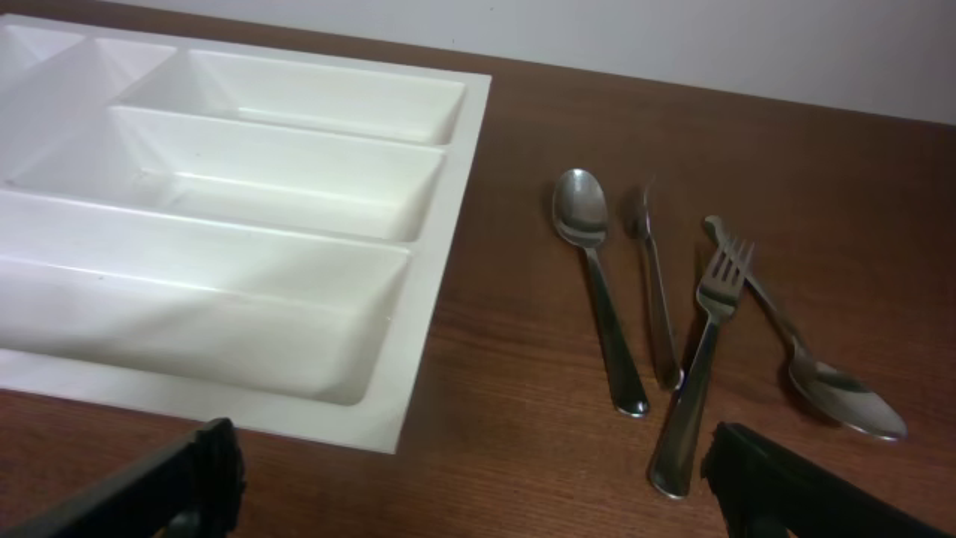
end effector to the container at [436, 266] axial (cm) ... 15.4
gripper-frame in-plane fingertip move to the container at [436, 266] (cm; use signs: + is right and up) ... [-2.0, -3.2]
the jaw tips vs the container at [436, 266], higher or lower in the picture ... lower
